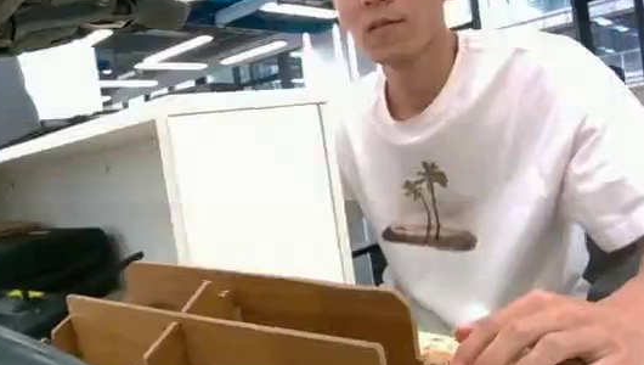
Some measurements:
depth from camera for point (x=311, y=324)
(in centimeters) Maybe 22.2 cm.
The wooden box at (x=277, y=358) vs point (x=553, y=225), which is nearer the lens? The wooden box at (x=277, y=358), I think.
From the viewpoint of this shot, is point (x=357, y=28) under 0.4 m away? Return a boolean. False
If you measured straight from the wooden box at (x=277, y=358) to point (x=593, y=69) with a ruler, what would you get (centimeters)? Close to 58.5 cm.
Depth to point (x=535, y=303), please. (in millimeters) 395 mm.
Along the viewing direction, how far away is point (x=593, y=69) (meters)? 0.638 m from the camera.
